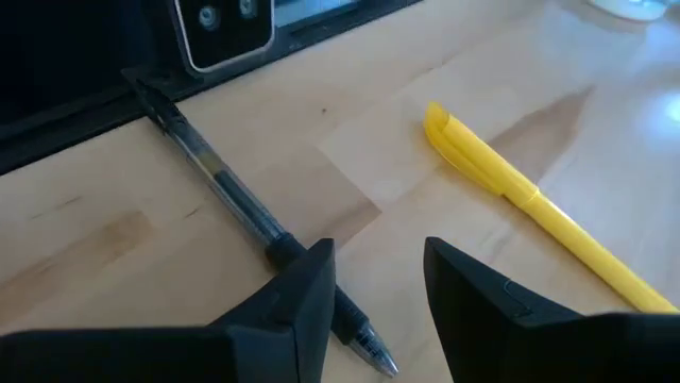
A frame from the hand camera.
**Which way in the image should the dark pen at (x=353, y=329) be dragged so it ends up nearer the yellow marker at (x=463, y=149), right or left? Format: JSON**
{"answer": "right"}

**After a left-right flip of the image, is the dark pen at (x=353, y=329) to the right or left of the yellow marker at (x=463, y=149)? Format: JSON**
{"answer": "right"}

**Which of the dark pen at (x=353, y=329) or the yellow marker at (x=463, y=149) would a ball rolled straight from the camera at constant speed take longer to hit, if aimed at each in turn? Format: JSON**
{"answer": "the yellow marker"}

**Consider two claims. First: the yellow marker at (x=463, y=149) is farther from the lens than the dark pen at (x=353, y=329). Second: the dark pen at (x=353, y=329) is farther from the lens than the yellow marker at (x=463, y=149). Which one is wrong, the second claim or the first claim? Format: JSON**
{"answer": "the second claim"}

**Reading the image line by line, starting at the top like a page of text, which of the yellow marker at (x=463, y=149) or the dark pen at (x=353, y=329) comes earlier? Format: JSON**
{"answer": "the yellow marker"}

